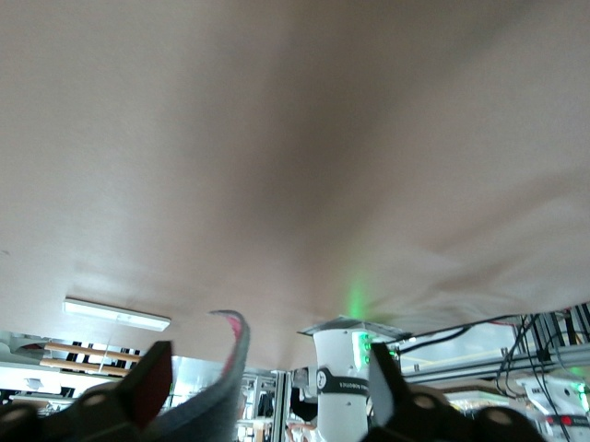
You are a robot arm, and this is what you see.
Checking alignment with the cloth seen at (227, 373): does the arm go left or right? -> Left
